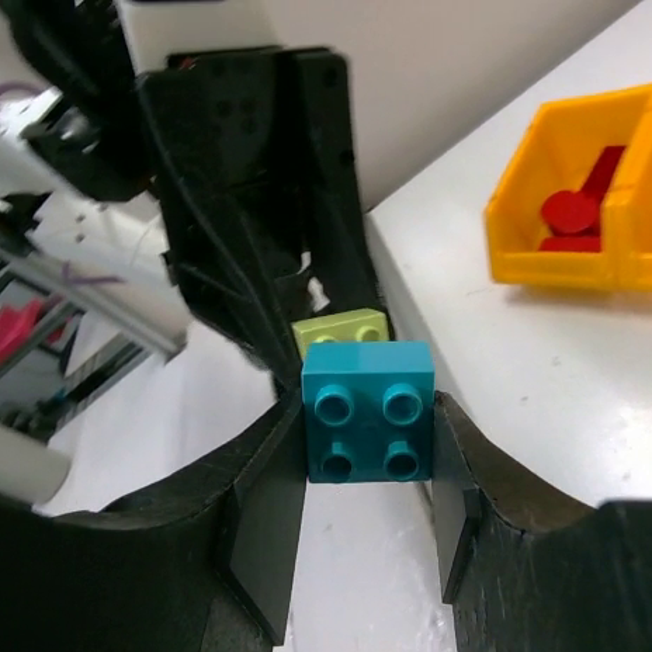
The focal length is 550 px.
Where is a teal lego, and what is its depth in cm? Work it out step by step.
Pixel: (368, 392)
Edge pixels: (367, 343), (370, 481)
Apparent span = √((370 − 367)² + (481 − 343)²) = 138 px
Real span ≈ 3.4 cm
Depth = focal length × real span ÷ apparent span = 550 × 3.4 ÷ 138 = 13.6 cm
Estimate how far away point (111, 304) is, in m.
0.773
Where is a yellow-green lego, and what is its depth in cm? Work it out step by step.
Pixel: (361, 323)
Edge pixels: (296, 340), (387, 322)
Apparent span = √((387 − 296)² + (340 − 322)²) = 93 px
Real span ≈ 3.4 cm
Depth = focal length × real span ÷ apparent span = 550 × 3.4 ÷ 93 = 20.1 cm
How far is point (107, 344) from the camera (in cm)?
103.0
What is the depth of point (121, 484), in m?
0.728
